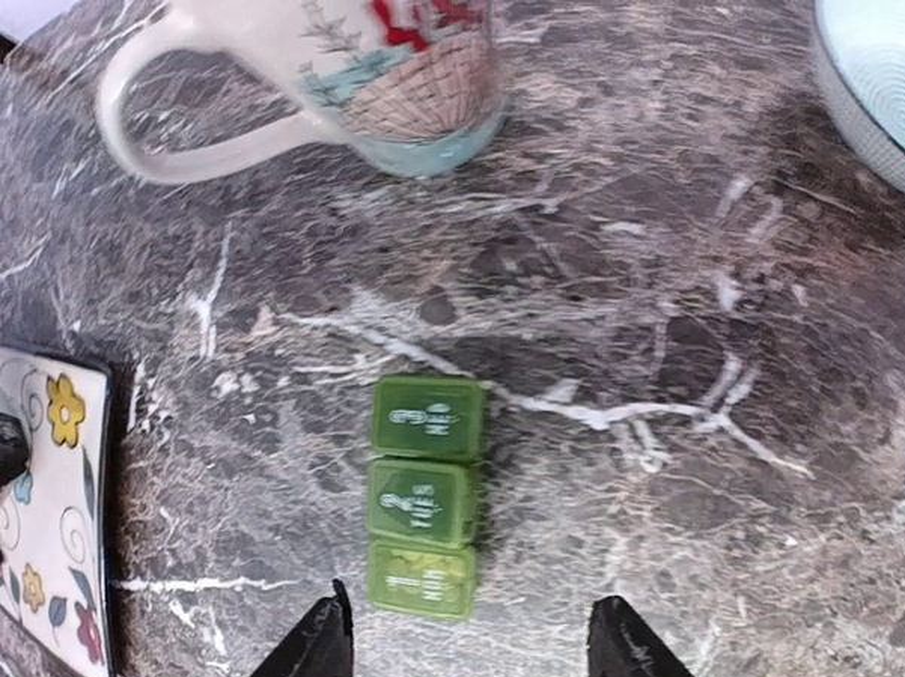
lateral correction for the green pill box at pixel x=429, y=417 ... 0.5 inches to the left
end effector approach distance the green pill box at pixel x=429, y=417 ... 3.5 inches
